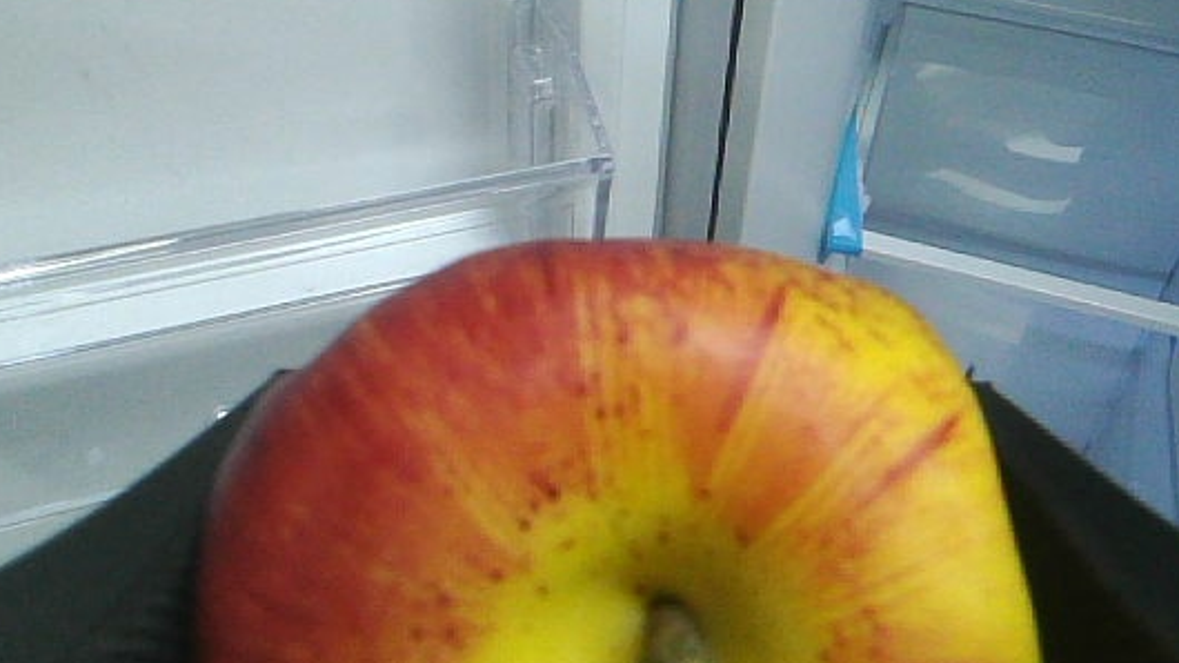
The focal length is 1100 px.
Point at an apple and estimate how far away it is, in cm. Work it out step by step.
Position in the image: (603, 495)
Endpoints: (214, 495), (1002, 495)
Size in the image = 1002 - 214 = 788 px
Actual size ≈ 6.2 cm
Depth = focal length * actual size / size in the image = 1100 * 6.2 / 788 = 8.7 cm
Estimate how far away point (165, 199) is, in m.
0.343
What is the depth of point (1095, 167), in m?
0.991
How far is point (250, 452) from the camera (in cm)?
8.6
